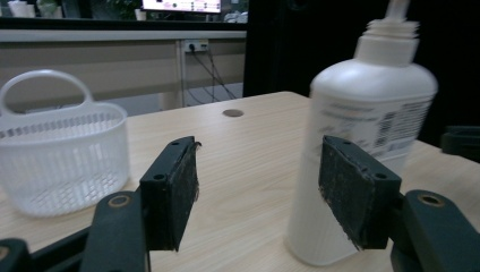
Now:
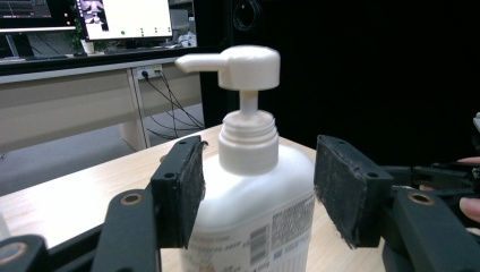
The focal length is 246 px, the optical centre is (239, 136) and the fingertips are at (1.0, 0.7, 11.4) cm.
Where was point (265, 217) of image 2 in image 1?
[400, 102]
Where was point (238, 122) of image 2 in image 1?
[388, 21]
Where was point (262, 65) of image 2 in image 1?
out of view
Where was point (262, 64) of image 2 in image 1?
out of view
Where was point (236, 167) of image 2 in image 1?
[379, 59]
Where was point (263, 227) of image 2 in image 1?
[394, 112]
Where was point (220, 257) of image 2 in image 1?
[357, 126]
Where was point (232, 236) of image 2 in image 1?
[375, 109]
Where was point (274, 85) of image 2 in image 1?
out of view
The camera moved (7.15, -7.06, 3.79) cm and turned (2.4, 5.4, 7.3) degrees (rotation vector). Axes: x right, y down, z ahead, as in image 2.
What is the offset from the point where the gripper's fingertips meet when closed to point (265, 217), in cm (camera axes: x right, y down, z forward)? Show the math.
Same point in image 1: (400, 102)
Lens distortion: small
With the camera's turn undone = (400, 102) rotated by (-2.4, -5.4, -7.3) degrees = (363, 96)
Disparity in y = 96 - 217 = -121 px
Pixels from centre = 96 - 136 = -40 px
Depth = (focal length * move down - pixels from centre * move ahead) / disparity = (246 * (-7.06) - (-40) * 3.79) / (-121) = (-1736.76 - (-151.6)) / (-121) = -1585.16 / (-121) = 13.1 cm
Right of the camera = (x - centre x) * depth / focal length = (265 - 239) * 13.1 / 246 = 1.4 cm
Down from the camera = (y - centre y) * depth / focal length = (217 - 136) * 13.1 / 246 = 4.3 cm
Offset = (right, down, depth) - fingertips = (1.4, 4.3, 13.1) - (1.0, 0.7, 11.4) = (0.4, 3.6, 1.7) cm
If I closed now, would that point be between the fingertips? no
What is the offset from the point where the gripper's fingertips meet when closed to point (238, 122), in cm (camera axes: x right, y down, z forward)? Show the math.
Same point in image 1: (388, 21)
Lens distortion: small
With the camera's turn undone = (388, 21) rotated by (-2.4, -5.4, -7.3) degrees = (342, 23)
Disparity in x = 342 - 238 = 104 px
Pixels from centre = 342 - 239 = 103 px
Depth = (focal length * move right - pixels from centre * move ahead) / disparity = (246 * 7.15 - 103 * 3.79) / 104 = (1758.9 - 390.37) / 104 = 1368.53 / 104 = 13.2 cm
Right of the camera = (x - centre x) * depth / focal length = (238 - 239) * 13.2 / 246 = -0.1 cm
Down from the camera = (y - centre y) * depth / focal length = (122 - 136) * 13.2 / 246 = -0.8 cm
Offset = (right, down, depth) - fingertips = (-0.1, -0.8, 13.2) - (1.0, 0.7, 11.4) = (-1.1, -1.5, 1.8) cm
If I closed now, would that point be between the fingertips? no
